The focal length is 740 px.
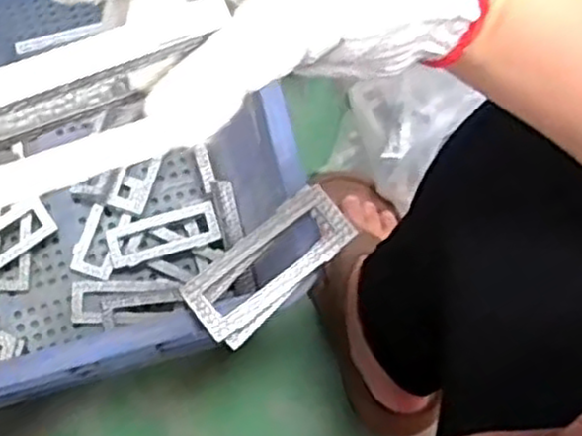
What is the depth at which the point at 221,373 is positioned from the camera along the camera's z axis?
0.72m

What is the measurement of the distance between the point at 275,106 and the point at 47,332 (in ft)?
1.21

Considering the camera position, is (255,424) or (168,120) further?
(255,424)

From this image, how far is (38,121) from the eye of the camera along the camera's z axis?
26.0cm

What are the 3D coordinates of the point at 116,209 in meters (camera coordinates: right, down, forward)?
(-0.183, -0.009, 0.751)

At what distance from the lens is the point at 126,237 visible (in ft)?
2.44

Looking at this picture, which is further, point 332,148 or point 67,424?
point 332,148

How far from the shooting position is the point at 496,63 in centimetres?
29.0

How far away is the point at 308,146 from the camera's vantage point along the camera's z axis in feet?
2.67

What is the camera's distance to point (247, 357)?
0.73 metres

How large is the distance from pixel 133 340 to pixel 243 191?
24.4cm

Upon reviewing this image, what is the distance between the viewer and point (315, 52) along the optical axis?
10.00 inches

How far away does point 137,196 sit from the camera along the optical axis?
0.75 metres

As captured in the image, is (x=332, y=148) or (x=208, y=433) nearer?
(x=208, y=433)

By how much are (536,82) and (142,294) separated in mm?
505

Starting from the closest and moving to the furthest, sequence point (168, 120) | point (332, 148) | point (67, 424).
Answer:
point (168, 120)
point (67, 424)
point (332, 148)

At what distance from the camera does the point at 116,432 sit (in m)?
0.71

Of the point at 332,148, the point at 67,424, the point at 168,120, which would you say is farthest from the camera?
the point at 332,148

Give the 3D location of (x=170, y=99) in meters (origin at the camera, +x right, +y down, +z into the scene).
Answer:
(-0.043, -0.042, 0.258)

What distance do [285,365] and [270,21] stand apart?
52.9 cm

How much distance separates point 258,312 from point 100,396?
319 mm

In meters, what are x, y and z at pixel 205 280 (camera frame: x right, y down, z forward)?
(-0.054, 0.039, 0.458)

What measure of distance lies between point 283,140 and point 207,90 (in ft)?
0.86
